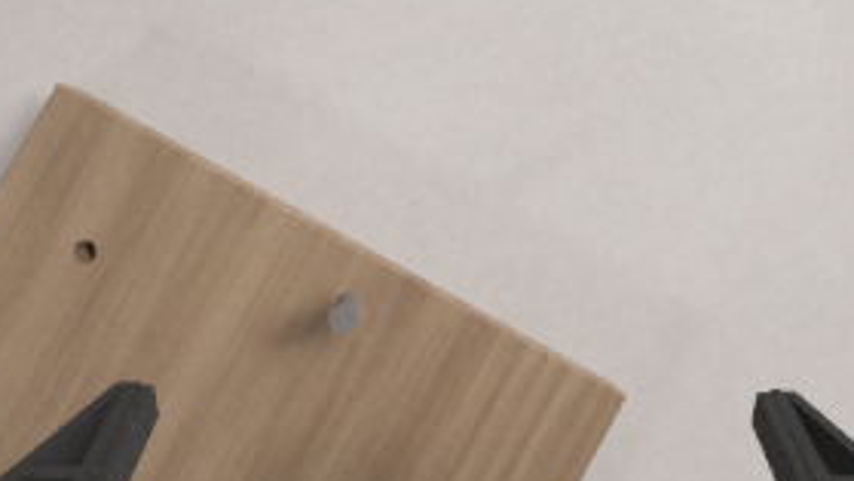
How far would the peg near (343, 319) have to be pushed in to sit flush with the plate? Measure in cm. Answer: 1.6
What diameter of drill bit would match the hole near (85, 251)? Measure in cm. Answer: 0.5
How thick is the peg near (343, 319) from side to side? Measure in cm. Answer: 0.6
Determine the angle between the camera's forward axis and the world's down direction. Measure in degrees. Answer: 6
